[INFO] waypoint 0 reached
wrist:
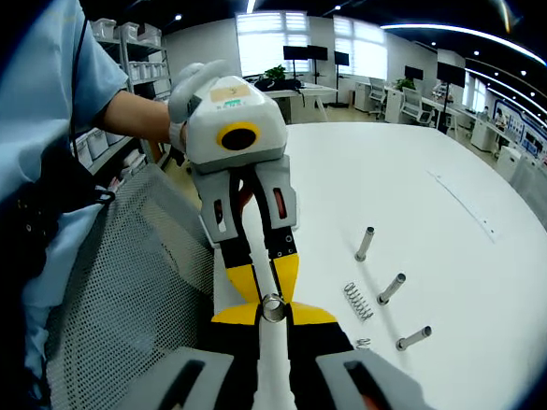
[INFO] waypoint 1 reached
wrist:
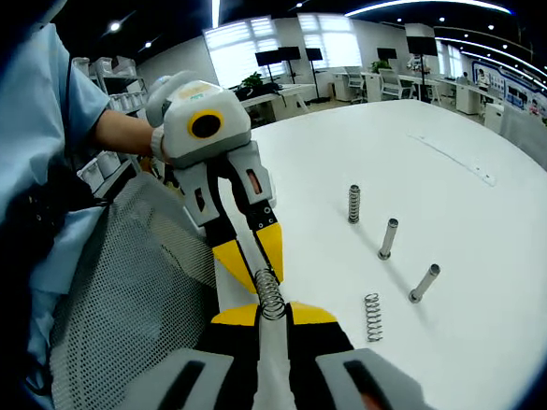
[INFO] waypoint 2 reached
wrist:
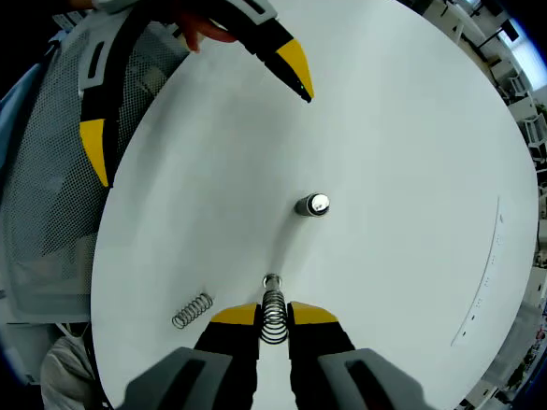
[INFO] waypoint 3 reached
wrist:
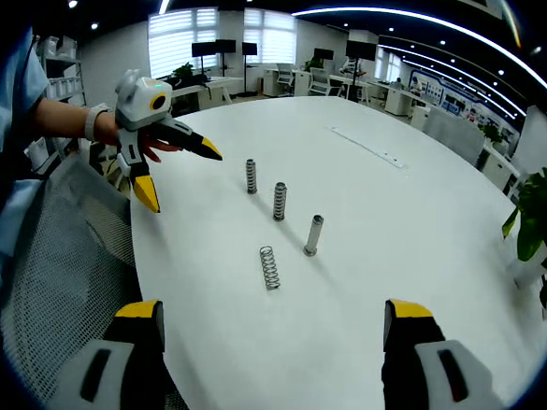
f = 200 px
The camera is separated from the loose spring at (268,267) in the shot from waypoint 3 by 22.5 cm.
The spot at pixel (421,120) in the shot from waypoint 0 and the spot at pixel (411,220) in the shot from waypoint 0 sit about 346.8 cm from each other.
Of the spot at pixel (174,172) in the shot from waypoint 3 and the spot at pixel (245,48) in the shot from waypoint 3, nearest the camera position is the spot at pixel (174,172) in the shot from waypoint 3.
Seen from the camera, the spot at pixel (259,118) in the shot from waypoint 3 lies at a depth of 65.1 cm.
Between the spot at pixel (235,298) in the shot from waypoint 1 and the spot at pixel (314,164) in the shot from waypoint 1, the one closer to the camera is the spot at pixel (235,298) in the shot from waypoint 1.
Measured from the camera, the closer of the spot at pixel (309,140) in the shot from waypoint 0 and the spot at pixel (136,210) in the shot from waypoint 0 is the spot at pixel (136,210) in the shot from waypoint 0.
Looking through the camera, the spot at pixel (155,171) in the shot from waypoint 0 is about 26.0 cm away.
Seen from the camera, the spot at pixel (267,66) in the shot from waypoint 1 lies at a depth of 349.4 cm.
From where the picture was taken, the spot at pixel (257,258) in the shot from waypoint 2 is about 17.7 cm away.
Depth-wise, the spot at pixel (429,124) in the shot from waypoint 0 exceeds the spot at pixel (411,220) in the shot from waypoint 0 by 216.5 cm.
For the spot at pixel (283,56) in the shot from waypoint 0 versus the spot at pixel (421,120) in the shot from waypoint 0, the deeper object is the spot at pixel (283,56) in the shot from waypoint 0.
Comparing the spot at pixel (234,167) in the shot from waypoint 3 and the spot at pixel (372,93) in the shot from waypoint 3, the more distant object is the spot at pixel (372,93) in the shot from waypoint 3.
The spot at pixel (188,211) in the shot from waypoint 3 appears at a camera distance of 29.4 cm.
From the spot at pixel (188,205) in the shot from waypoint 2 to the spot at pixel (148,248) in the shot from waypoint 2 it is 6.8 cm.
